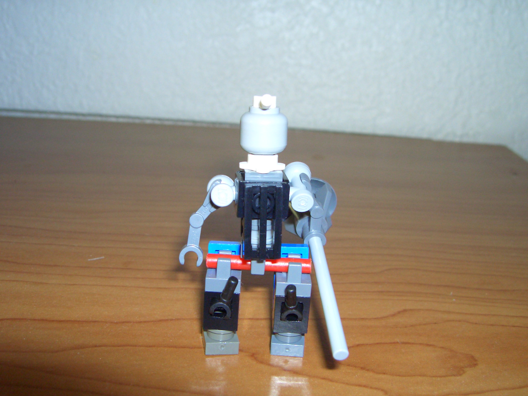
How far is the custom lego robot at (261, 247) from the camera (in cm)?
13.8
